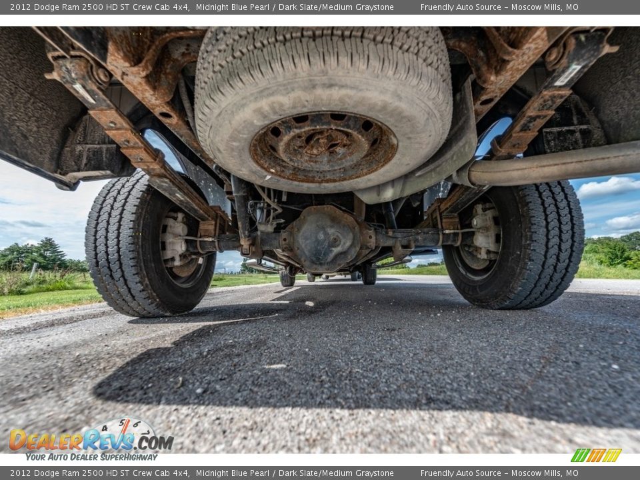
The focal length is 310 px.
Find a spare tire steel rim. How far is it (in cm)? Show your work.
Location: (323, 147)
Edges: (251, 151), (397, 144)
Span in pixels = √((397 − 251)² + (151 − 144)²) = 146 px
True span ≈ 51.8 cm
Distance from the camera = focal length × true span / span in pixels = 310 × 51.8 / 146 = 110.0 cm
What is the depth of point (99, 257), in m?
1.473
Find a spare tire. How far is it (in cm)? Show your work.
Location: (323, 105)
Edges: (195, 107), (451, 101)
Span in pixels = √((451 − 195)² + (107 − 101)²) = 256 px
True span ≈ 68.9 cm
Distance from the camera = focal length × true span / span in pixels = 310 × 68.9 / 256 = 83.4 cm
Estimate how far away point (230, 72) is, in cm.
76.5
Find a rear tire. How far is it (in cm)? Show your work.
Location: (139, 252)
Edges: (106, 185), (170, 315)
Span in pixels = √((170 − 106)² + (315 − 185)²) = 145 px
True span ≈ 70.8 cm
Distance from the camera = focal length × true span / span in pixels = 310 × 70.8 / 145 = 151.4 cm
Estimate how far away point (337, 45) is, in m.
0.724
